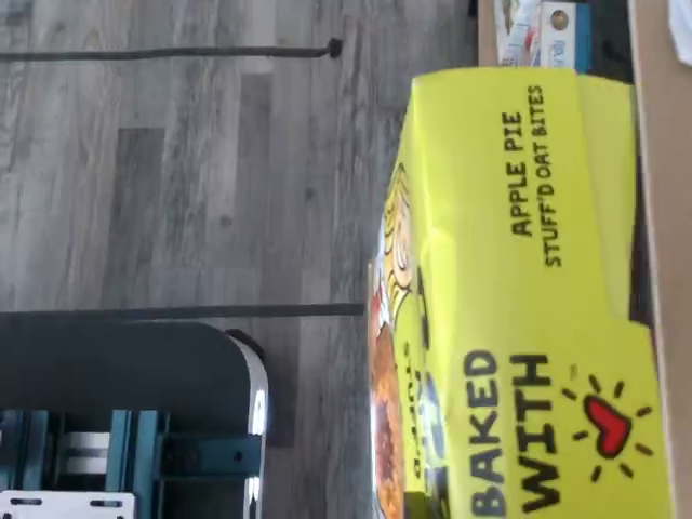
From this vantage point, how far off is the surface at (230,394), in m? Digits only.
0.67
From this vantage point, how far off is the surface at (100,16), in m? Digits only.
1.20
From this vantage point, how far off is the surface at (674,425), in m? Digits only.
0.27
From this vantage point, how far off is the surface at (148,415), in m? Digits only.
0.62
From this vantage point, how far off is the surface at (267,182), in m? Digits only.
1.09
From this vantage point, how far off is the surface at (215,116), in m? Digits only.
1.13
